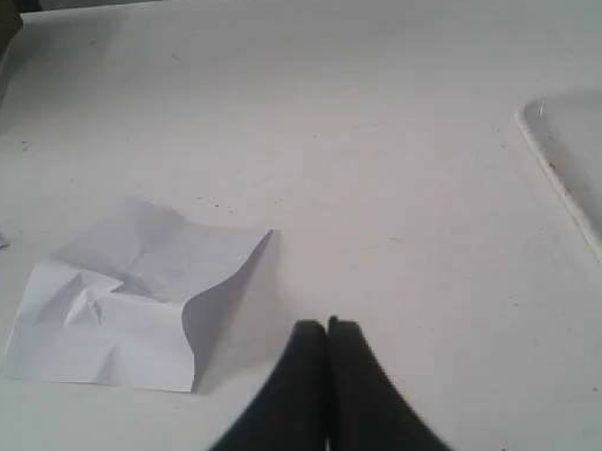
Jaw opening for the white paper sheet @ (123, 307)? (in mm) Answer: 108 mm
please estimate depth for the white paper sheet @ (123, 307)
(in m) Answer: 0.297 m
